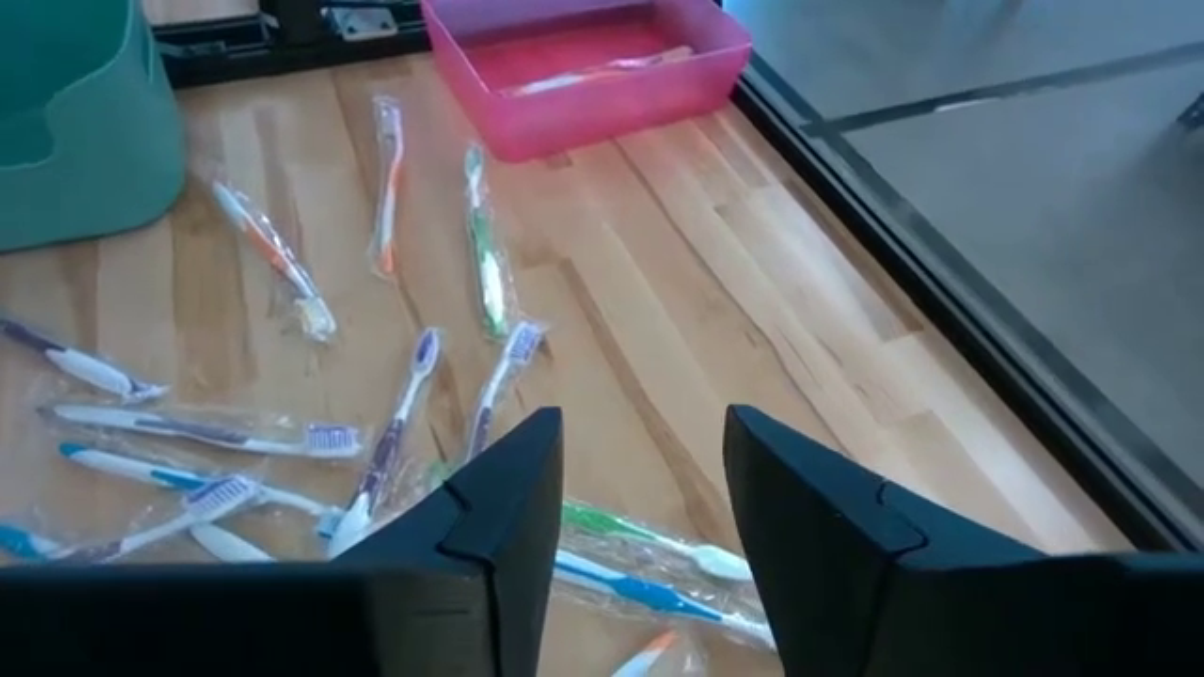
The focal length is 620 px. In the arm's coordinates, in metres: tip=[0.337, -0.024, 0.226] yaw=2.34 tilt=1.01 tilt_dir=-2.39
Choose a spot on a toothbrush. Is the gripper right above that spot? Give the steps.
Toothbrush: pixel (358, 518)
Going straight down, the gripper lands at: (603, 665)
Gap right in the picture: about -0.126 m
Gap up in the picture: about 0.061 m
Picture right, in the arm's axes = (cos(yaw), sin(yaw)) = (cos(2.34), sin(2.34)) = (-0.696, 0.718)
Picture up, in the arm's axes = (-sin(yaw), cos(yaw)) = (-0.718, -0.696)
Move = gap right * picture right + gap up * picture up = -0.126 * (-0.696, 0.718) + 0.061 * (-0.718, -0.696) = (0.044, -0.133) m
Goal = tip + move = (0.337, -0.024) + (0.044, -0.133) = (0.381, -0.157) m
Distance to move = sqrt(0.044^2 + (-0.133)^2) = 0.140 m
Lined up (within 0.02 m)? 0.140 >= 0.02, so no
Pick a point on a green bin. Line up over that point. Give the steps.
Green bin: pixel (89, 113)
Going straight down, the gripper lands at: (603, 665)
Gap right in the picture: about -0.306 m
Gap up in the picture: about 0.262 m
Picture right, in the arm's axes = (cos(yaw), sin(yaw)) = (cos(2.34), sin(2.34)) = (-0.696, 0.718)
Picture up, in the arm's axes = (-sin(yaw), cos(yaw)) = (-0.718, -0.696)
Move = gap right * picture right + gap up * picture up = -0.306 * (-0.696, 0.718) + 0.262 * (-0.718, -0.696) = (0.025, -0.402) m
Goal = tip + move = (0.337, -0.024) + (0.025, -0.402) = (0.362, -0.426) m
Distance to move = sqrt(0.025^2 + (-0.402)^2) = 0.403 m
Lined up before moving (within 0.02 m)? 0.403 >= 0.02, so no
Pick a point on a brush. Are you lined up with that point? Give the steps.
Brush: pixel (332, 440)
Going straight down, the gripper lands at: (603, 665)
Gap right in the picture: about -0.154 m
Gap up in the picture: about 0.107 m
Picture right, in the arm's axes = (cos(yaw), sin(yaw)) = (cos(2.34), sin(2.34)) = (-0.696, 0.718)
Picture up, in the arm's axes = (-sin(yaw), cos(yaw)) = (-0.718, -0.696)
Move = gap right * picture right + gap up * picture up = -0.154 * (-0.696, 0.718) + 0.107 * (-0.718, -0.696) = (0.030, -0.185) m
Goal = tip + move = (0.337, -0.024) + (0.030, -0.185) = (0.367, -0.209) m
Distance to move = sqrt(0.030^2 + (-0.185)^2) = 0.187 m
Lined up (within 0.02 m)? 0.187 >= 0.02, so no
